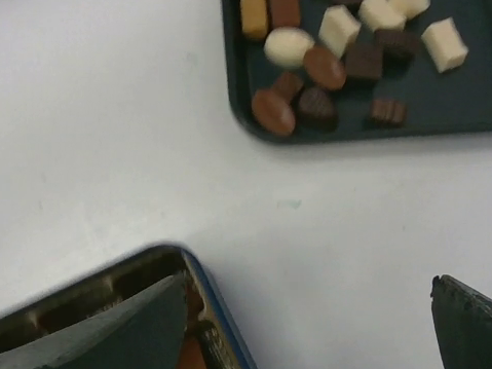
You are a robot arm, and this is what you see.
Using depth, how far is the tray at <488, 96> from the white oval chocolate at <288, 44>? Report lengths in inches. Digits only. 6
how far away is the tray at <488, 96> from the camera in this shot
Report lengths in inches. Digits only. 14
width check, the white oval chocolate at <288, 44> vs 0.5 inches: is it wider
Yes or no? yes
